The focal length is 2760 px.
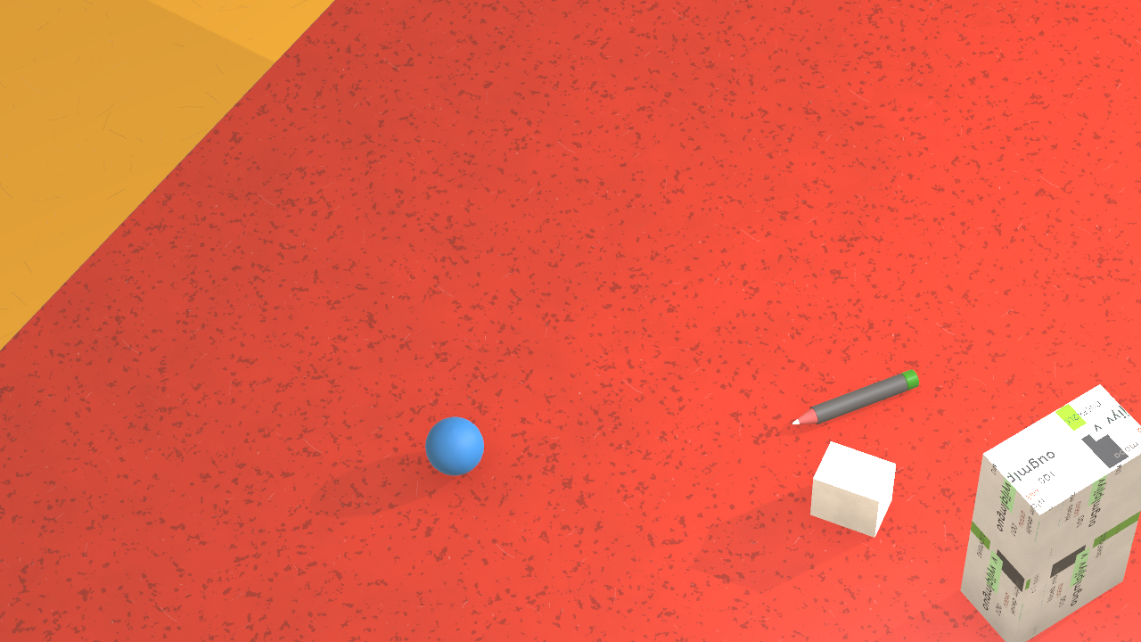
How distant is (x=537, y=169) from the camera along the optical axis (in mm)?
2202

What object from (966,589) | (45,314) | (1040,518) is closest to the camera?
(1040,518)

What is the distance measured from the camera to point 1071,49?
2266mm

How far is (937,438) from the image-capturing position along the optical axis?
2035mm

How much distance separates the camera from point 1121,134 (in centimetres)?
220.9

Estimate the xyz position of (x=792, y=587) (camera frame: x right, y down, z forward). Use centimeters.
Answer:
(15.8, 18.9, 196.0)

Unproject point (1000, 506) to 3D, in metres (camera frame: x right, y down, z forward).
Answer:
(0.286, 0.123, 1.833)

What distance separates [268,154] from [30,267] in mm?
888

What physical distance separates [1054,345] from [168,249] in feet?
2.261

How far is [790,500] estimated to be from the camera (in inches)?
78.94

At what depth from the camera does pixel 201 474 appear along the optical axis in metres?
2.032

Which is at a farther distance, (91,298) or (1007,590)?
(91,298)

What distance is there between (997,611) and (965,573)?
0.035m

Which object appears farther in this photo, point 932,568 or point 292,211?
point 292,211

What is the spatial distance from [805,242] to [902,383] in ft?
0.524

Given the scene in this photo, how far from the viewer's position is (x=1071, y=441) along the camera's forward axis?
1821mm

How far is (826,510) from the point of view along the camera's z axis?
1.984m
